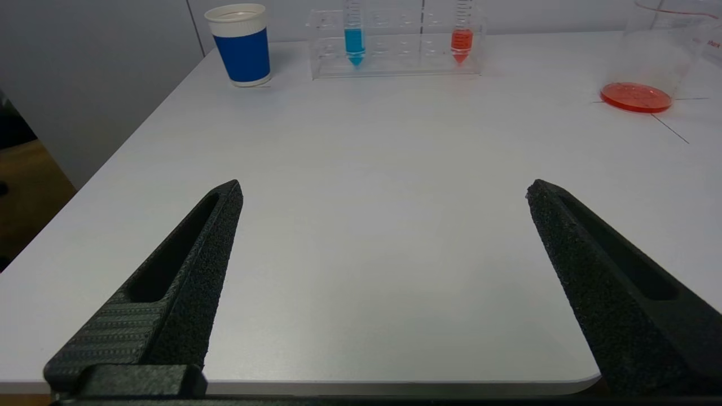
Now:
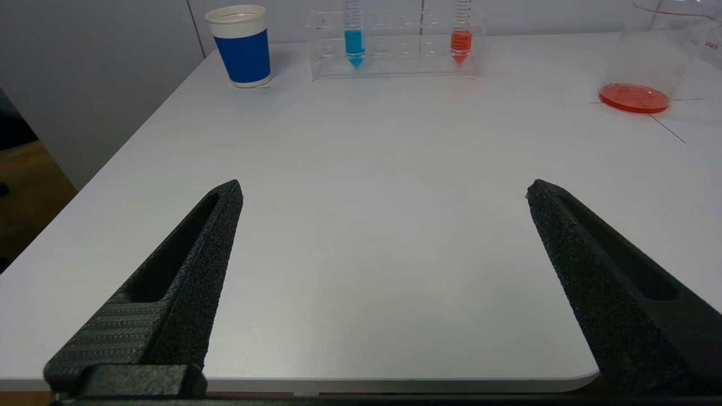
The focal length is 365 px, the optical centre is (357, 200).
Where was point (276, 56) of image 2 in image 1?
[276, 55]
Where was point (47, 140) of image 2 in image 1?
[45, 139]
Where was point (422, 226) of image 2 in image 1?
[423, 227]
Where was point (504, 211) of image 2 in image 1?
[505, 211]
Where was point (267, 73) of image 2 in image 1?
[267, 72]
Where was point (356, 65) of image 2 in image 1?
[356, 64]
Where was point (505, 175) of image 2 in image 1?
[506, 175]
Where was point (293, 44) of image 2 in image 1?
[292, 43]
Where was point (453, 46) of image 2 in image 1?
[454, 45]
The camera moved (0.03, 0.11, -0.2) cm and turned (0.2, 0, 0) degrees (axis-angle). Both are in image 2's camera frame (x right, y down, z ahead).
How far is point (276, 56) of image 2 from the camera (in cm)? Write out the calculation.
In image 1: (276, 55)
Lens distortion: small
Corrected for the turn = (276, 55) rotated by (-0.2, 0, 0) degrees = (276, 56)
Parallax in x = 276 - 276 = 0 px, too small to triangulate
Depth ~ 62.1 cm
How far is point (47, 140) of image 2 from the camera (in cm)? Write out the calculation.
In image 1: (45, 139)
Lens distortion: small
Corrected for the turn = (45, 139) rotated by (-0.2, 0, 0) degrees = (45, 140)
Parallax in x = 45 - 47 = -2 px, too small to triangulate
Depth ~ 82.5 cm
